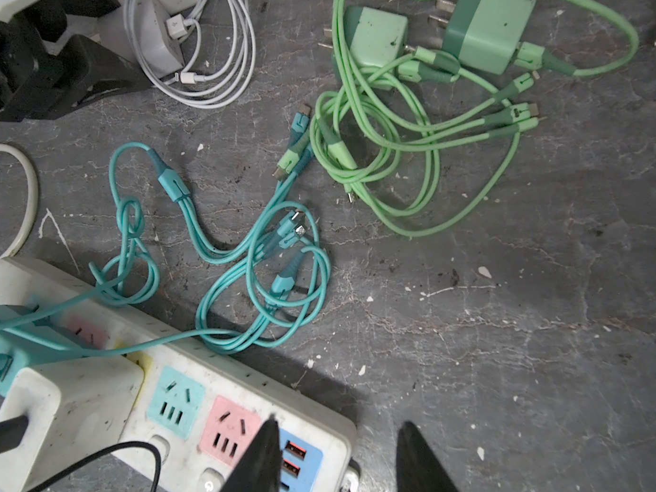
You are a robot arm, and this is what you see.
If the robot pushed the white power strip sideways toward the white adapter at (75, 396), would it push to the left or right, as seen by the camera? -> Left
Which side of the white adapter, right or left in the image, would need padding to protect it from a sideways knock against the white power strip? -> Right
